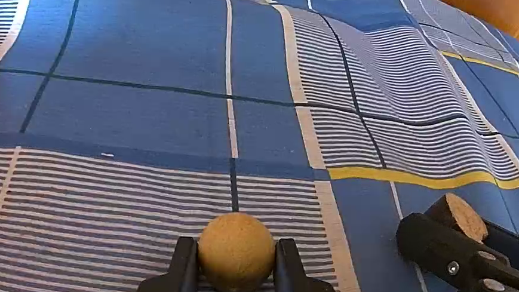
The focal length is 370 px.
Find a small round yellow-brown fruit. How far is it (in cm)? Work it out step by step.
Location: (235, 248)
Opposite edges: (222, 215), (252, 291)
Span in the image = sqrt((252 - 222)^2 + (291 - 215)^2) = 82 px
True span ≈ 2.6 cm
Distance = focal length * true span / span in the image = 370 * 2.6 / 82 = 11.7 cm
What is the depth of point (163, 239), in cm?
12.8
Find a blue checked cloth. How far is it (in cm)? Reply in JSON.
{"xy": [82, 123], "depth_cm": 15.6}
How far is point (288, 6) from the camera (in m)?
0.257
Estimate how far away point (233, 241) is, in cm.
11.0
